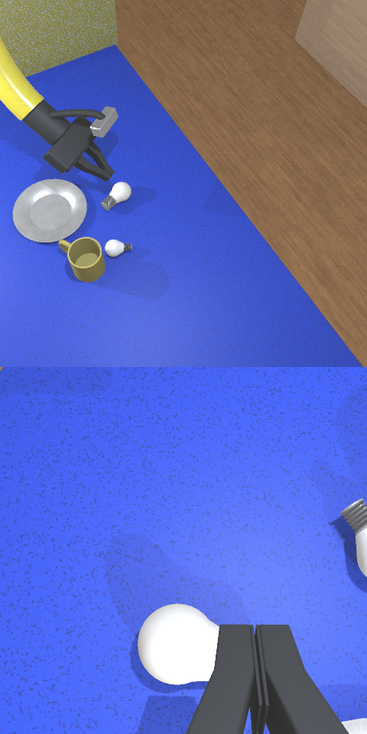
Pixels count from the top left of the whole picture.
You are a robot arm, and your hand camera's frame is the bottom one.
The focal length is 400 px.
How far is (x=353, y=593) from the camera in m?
0.256

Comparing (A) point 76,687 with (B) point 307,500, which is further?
(B) point 307,500

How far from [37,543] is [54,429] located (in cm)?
8.6

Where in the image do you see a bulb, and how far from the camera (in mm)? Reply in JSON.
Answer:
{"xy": [178, 645], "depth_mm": 206}

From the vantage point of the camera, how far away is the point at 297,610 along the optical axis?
25.4cm

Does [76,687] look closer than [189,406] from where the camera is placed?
Yes

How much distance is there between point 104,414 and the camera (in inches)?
11.58

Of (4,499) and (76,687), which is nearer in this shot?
(76,687)

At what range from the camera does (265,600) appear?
25.6 centimetres

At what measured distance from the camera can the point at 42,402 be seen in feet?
0.976

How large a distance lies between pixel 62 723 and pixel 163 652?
8.4 centimetres

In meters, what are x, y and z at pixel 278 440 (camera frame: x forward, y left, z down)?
(0.287, -0.069, -0.079)

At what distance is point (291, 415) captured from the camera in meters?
0.292

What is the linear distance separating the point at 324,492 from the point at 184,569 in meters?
0.111

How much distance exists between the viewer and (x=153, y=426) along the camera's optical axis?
29.1cm

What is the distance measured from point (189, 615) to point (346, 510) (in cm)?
12.0

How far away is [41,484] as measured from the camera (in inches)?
11.00

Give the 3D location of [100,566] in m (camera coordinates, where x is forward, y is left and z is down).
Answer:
(0.263, 0.054, 0.010)
